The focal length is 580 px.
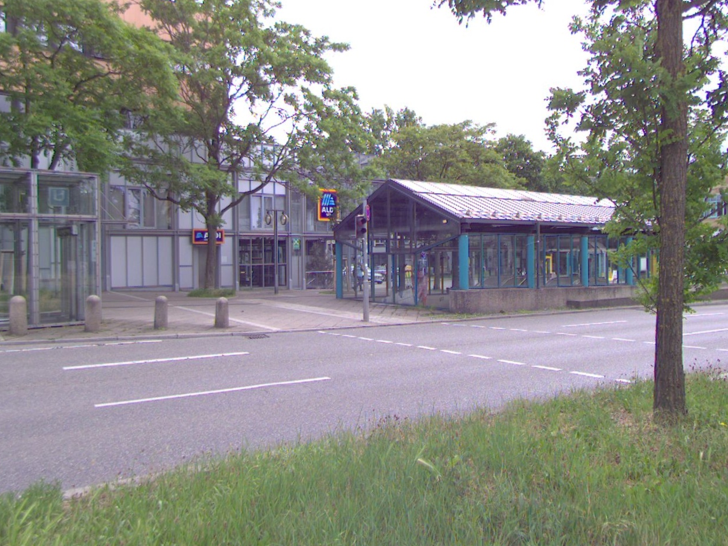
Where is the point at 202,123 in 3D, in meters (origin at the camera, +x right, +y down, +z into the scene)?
(-6.57, -5.83, 23.12)

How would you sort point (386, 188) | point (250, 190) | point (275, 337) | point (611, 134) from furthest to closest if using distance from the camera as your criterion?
point (250, 190) > point (386, 188) > point (275, 337) > point (611, 134)

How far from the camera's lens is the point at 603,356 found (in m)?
9.20

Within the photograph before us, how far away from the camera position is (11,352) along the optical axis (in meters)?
10.1

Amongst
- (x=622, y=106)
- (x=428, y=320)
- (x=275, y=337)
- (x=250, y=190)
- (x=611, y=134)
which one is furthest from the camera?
(x=250, y=190)

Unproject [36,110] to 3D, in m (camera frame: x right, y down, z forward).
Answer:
(-8.51, -4.04, 14.67)

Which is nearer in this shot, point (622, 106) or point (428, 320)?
point (622, 106)

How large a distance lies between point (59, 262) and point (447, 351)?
10581mm

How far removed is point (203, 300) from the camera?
2045cm

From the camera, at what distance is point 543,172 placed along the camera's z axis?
4.90 meters

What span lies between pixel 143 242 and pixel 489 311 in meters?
18.1

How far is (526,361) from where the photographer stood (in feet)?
28.7

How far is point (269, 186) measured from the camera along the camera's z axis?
3257 cm

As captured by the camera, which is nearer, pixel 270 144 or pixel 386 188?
pixel 386 188

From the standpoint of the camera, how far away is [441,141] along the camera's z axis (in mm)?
30797

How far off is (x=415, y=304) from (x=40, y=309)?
11457 mm

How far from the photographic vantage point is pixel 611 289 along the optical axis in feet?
80.0

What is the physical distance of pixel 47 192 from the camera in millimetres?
15430

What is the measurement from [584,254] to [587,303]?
2.35 m

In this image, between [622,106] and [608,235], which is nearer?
[622,106]

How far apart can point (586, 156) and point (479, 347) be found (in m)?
5.22

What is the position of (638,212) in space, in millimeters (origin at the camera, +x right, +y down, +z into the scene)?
(2236, -475, 4736)

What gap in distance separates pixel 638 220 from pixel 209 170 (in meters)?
18.9
